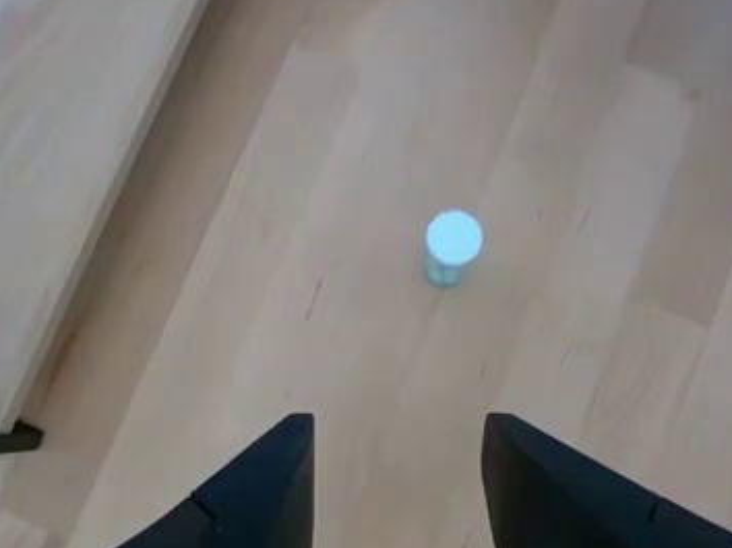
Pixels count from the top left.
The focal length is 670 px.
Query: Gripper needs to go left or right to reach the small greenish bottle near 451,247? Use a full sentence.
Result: From the hand's current position, the small greenish bottle near 451,247 is to the right.
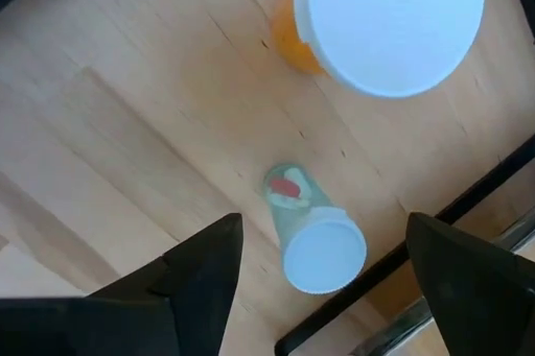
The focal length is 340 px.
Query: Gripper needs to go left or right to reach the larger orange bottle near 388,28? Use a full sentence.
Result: From the hand's current position, the larger orange bottle near 388,28 is to the right.
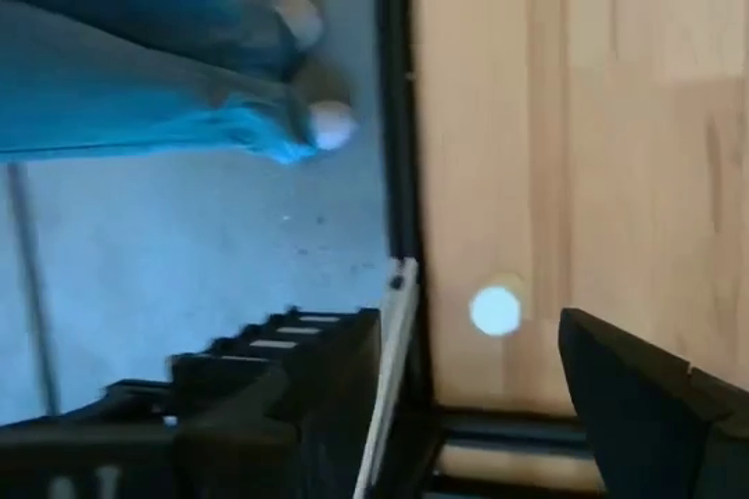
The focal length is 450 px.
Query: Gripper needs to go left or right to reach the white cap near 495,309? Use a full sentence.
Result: From the hand's current position, the white cap near 495,309 is to the right.
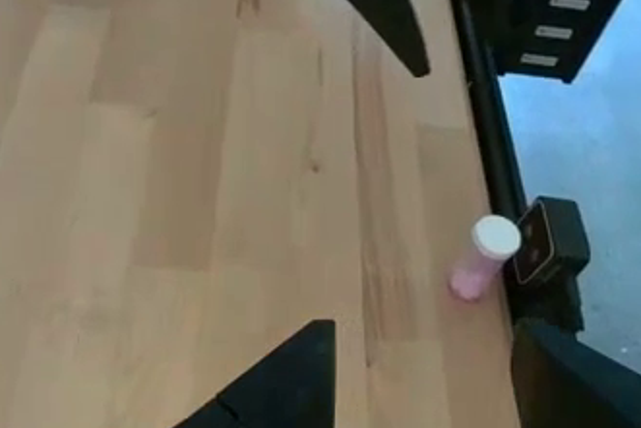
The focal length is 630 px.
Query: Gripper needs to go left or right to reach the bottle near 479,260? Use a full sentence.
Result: From the hand's current position, the bottle near 479,260 is to the right.
